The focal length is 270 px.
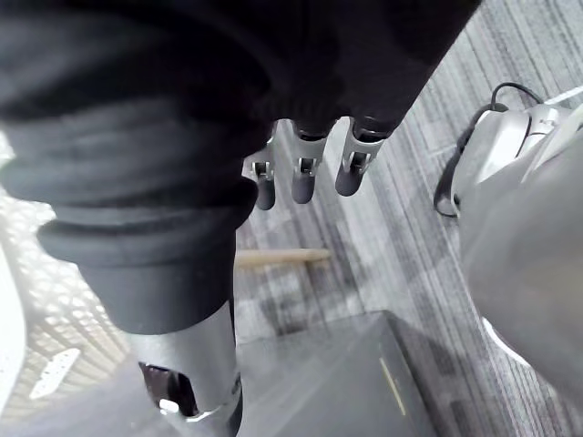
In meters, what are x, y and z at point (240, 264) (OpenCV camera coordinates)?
(-0.066, 0.053, 0.404)

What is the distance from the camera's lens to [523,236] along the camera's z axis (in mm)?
159

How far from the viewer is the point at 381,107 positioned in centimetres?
9.4

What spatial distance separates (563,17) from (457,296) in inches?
20.12

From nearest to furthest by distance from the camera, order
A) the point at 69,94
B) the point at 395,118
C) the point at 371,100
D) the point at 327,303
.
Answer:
1. the point at 69,94
2. the point at 371,100
3. the point at 395,118
4. the point at 327,303

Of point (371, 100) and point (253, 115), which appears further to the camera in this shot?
point (371, 100)

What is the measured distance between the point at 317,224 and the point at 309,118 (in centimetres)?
58.7

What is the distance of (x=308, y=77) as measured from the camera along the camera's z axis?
0.222ft

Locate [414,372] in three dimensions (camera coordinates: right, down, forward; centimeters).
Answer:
(27.3, 30.6, 58.3)

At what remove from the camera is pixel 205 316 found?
0.061 m

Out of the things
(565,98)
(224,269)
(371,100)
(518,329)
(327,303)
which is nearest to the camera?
(224,269)

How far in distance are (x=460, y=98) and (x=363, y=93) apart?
0.569m

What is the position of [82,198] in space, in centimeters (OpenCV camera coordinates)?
(-3.4, -0.5, 4.6)

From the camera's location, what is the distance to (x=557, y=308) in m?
0.127

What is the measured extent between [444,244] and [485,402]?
31.2cm

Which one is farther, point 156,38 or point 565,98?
point 565,98

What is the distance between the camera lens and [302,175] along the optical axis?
0.183 metres

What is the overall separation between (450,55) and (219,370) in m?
0.667

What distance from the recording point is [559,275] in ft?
0.413

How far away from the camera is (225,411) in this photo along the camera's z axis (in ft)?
0.244

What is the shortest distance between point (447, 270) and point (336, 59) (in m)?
0.586

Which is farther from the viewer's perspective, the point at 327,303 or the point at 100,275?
the point at 327,303

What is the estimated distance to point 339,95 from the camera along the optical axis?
0.080m
